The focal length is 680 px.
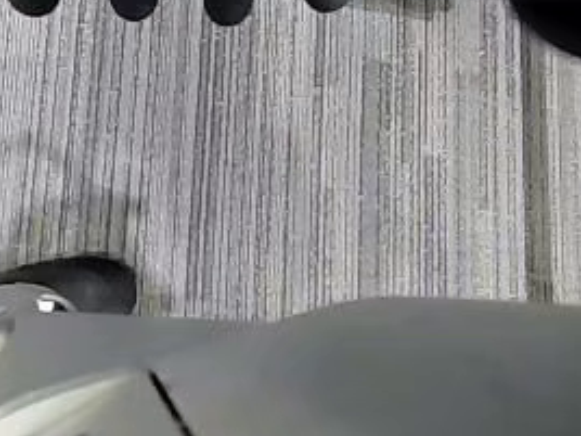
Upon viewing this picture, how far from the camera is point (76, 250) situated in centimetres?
58.2

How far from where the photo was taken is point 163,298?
0.608 metres

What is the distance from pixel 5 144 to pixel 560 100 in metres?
0.595

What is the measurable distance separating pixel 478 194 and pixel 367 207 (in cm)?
13.0

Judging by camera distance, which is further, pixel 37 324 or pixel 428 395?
pixel 37 324

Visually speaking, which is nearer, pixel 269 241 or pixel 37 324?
pixel 37 324

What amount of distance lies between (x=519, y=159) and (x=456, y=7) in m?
0.179

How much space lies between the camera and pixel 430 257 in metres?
0.712

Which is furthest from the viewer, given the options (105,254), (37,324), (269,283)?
(269,283)

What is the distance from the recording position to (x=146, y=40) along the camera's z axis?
0.612 m

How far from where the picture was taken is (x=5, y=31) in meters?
0.564

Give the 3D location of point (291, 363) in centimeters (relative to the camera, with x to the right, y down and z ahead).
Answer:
(0.0, 2.0, 9.8)

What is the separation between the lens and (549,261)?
765mm

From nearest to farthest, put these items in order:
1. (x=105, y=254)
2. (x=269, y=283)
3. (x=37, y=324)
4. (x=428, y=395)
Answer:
(x=428, y=395)
(x=37, y=324)
(x=105, y=254)
(x=269, y=283)

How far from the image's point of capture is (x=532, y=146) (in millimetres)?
766

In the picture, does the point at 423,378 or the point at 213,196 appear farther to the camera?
the point at 213,196

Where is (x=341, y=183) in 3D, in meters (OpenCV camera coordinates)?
(0.050, -0.036, 0.680)

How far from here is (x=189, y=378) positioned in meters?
0.106

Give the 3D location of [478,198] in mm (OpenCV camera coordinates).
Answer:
(196, -23, 737)

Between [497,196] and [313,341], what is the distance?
0.680 metres

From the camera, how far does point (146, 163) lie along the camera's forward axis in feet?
1.992

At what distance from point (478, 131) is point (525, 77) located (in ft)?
0.299
